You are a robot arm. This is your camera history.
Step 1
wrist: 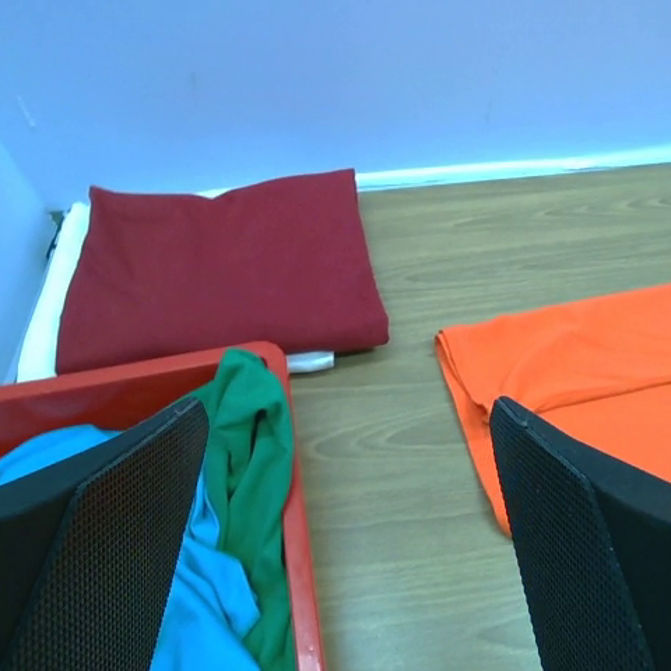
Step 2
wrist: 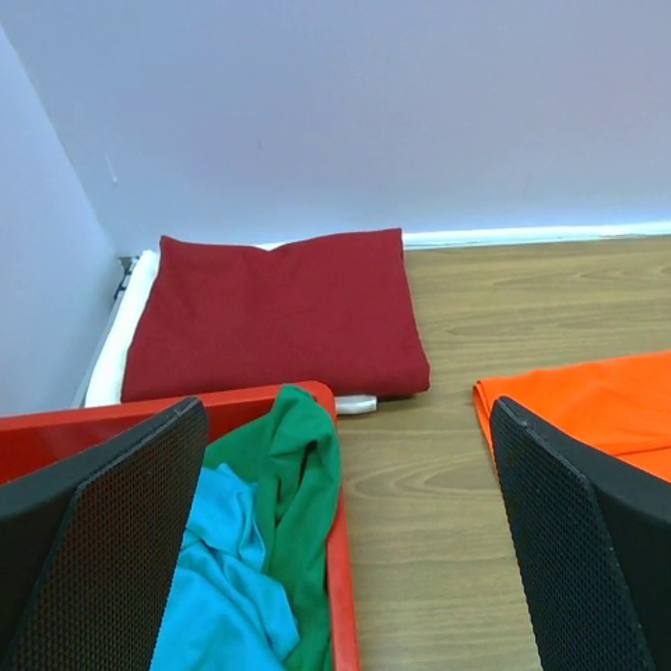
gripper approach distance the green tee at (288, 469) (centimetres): 8.3
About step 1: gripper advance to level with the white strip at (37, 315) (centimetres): 24.5
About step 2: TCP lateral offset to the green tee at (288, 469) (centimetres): left 4.5
